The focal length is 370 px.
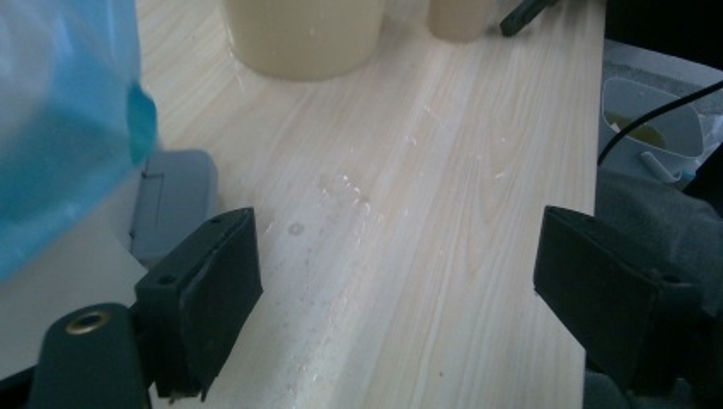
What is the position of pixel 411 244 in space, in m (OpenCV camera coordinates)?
(0.032, 0.025, 0.234)

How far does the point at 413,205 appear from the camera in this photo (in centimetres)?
24.9

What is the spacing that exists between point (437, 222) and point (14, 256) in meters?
0.205

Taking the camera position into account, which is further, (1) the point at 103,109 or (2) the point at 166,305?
(1) the point at 103,109

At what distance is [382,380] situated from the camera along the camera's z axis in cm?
19.2

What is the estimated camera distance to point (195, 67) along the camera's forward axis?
0.985ft

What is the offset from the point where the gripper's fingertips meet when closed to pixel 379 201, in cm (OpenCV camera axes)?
(0.2, -0.9, 13.5)

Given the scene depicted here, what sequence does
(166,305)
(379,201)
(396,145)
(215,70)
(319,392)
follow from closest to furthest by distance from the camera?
(166,305)
(319,392)
(379,201)
(396,145)
(215,70)

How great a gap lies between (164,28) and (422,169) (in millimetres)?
259

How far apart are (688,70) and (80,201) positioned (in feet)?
6.057

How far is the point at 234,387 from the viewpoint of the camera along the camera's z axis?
18.5 centimetres

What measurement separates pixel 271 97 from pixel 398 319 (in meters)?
0.192

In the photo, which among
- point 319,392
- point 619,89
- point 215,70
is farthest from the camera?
point 619,89

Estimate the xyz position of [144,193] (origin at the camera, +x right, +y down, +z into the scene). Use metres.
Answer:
(-0.122, -0.006, 0.206)

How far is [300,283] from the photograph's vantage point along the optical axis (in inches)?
8.48

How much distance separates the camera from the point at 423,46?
1.108 ft

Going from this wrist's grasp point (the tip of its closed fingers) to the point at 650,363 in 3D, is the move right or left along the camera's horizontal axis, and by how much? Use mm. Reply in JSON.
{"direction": "right", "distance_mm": 42}

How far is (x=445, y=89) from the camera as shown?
1.019 ft

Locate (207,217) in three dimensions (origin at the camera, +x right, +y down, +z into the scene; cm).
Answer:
(-8.4, 0.7, 20.2)

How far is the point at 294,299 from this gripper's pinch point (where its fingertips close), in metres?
0.118

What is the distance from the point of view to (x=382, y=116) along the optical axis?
28.8 centimetres

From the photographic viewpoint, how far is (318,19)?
256mm

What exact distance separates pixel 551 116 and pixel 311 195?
0.689 ft

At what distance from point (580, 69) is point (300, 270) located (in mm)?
315

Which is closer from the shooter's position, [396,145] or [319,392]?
[319,392]

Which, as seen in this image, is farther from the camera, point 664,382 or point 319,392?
point 319,392

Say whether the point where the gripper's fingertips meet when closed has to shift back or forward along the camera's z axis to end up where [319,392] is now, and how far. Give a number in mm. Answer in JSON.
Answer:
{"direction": "forward", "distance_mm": 74}
